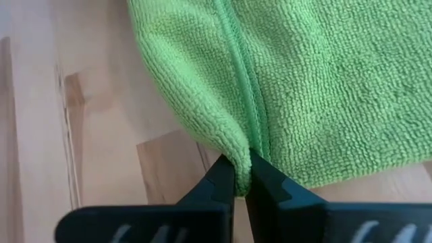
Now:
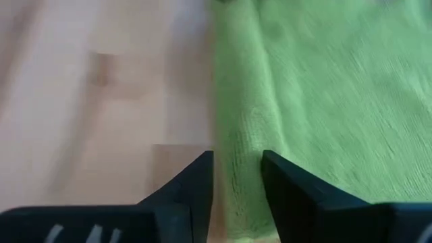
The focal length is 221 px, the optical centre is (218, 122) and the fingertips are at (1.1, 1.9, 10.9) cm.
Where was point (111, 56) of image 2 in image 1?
[76, 74]
